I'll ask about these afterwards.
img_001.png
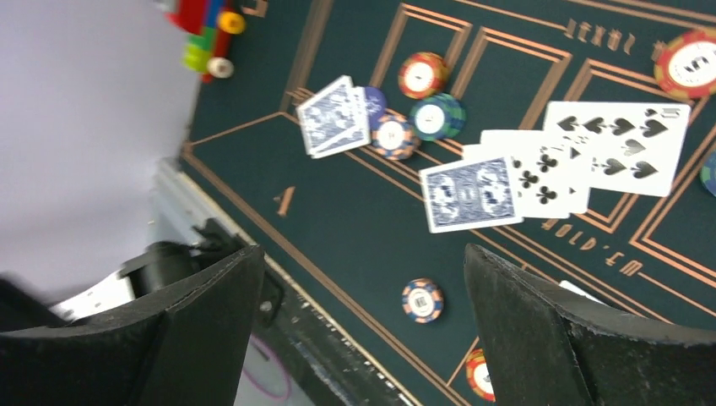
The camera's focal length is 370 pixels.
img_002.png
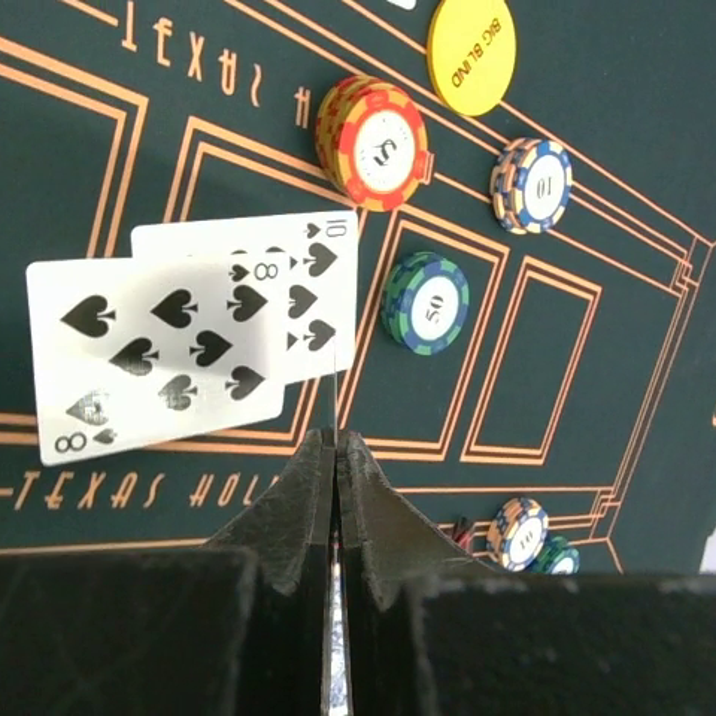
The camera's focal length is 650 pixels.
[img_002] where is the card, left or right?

left

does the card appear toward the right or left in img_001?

right

